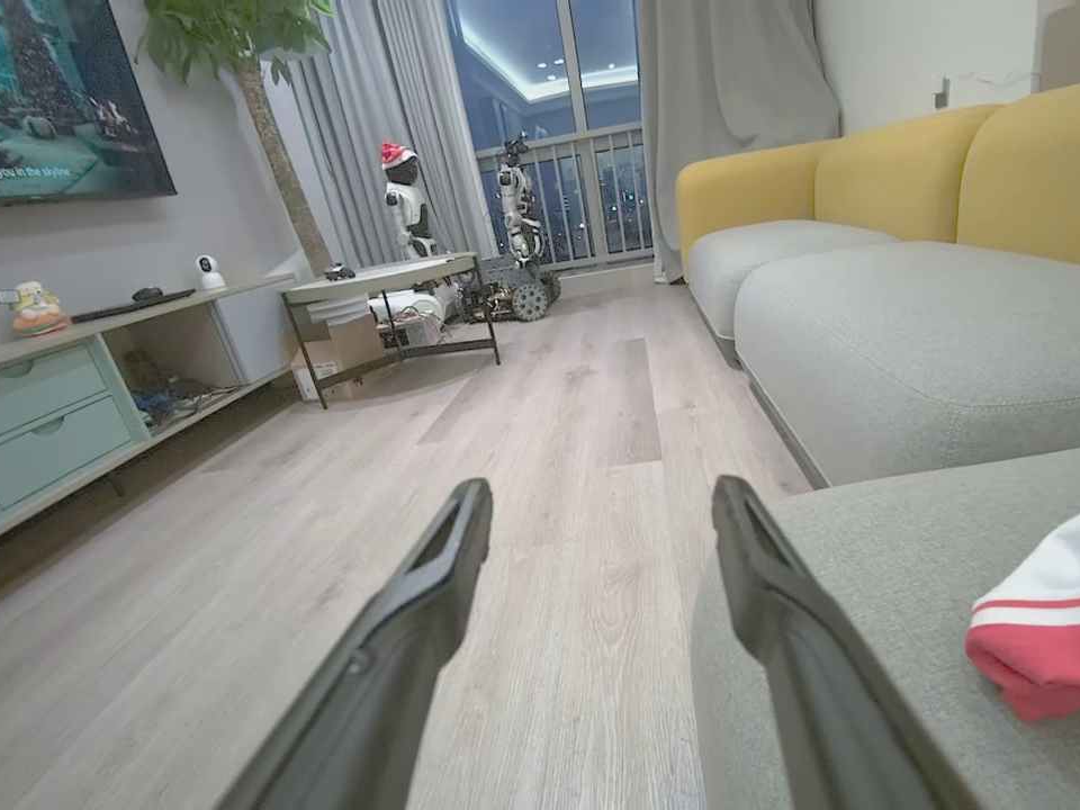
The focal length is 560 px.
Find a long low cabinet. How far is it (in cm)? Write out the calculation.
Location: (25, 416)
Opposite edges: (27, 341), (103, 473)
Apparent size = sqrt((103 - 27)**2 + (473 - 341)**2) = 152 px
Actual size ~ 36.6 cm
Depth = focal length * actual size / apparent size = 560 * 36.6 / 152 = 134.8 cm
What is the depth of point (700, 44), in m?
3.062
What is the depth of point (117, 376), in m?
1.507
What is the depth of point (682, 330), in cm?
237.4
